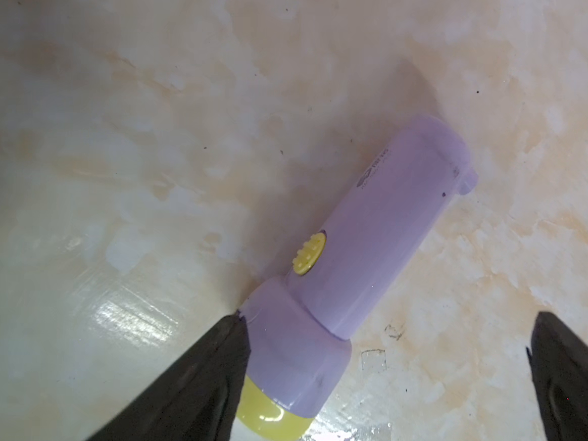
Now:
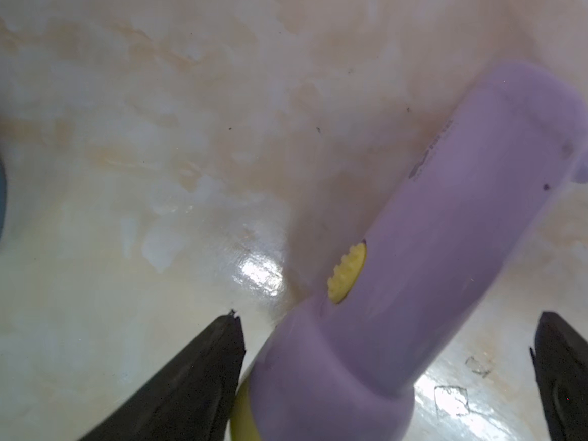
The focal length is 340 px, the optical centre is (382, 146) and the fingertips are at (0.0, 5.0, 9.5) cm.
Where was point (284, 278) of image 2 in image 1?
[243, 272]
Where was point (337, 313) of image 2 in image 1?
[302, 282]
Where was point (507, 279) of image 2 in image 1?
[415, 264]
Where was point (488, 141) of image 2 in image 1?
[411, 165]
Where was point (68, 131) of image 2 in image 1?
[33, 142]
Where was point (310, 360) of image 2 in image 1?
[286, 314]
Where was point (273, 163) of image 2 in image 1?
[242, 178]
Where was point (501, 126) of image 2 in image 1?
[419, 156]
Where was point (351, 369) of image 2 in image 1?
[319, 319]
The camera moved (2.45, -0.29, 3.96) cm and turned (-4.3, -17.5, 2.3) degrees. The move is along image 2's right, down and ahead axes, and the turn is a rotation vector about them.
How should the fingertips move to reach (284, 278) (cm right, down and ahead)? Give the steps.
Same point in image 1: (243, 272)
Lens distortion: small
Without the rotation = (243, 272) rotated by (4.3, 17.5, -2.3) degrees = (360, 239)
Parallax in x = 360 - 284 = 76 px
Pixels from centre = 360 - 382 = -22 px
Depth = (focal length * move right - pixels from centre * move ahead) / parallax = (340 * 2.45 - (-22) * 3.96) / 76 = (833 - (-87.12)) / 76 = 920.12 / 76 = 12.1 cm
Right of the camera: about -3.5 cm
Down from the camera: about 4.4 cm
Offset = (right, down, depth) - fingertips = (-3.5, 4.4, 12.1) - (0.0, 5.0, 9.5) = (-3.5, -0.6, 2.6) cm
Between the fingers? no
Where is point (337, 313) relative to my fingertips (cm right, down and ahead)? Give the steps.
Same point in image 1: (302, 282)
Lens distortion: small
Without the rotation = (302, 282) rotated by (4.3, 17.5, -2.3) degrees = (413, 251)
Parallax in x = 413 - 337 = 76 px
Pixels from centre = 413 - 382 = 31 px
Depth = (focal length * move right - pixels from centre * move ahead) / parallax = (340 * 2.45 - 31 * 3.96) / 76 = (833 - 122.76) / 76 = 710.24 / 76 = 9.3 cm
Right of the camera: about -1.2 cm
Down from the camera: about 4.3 cm
Offset = (right, down, depth) - fingertips = (-1.2, 4.3, 9.3) - (0.0, 5.0, 9.5) = (-1.2, -0.7, -0.2) cm
Between the fingers? yes
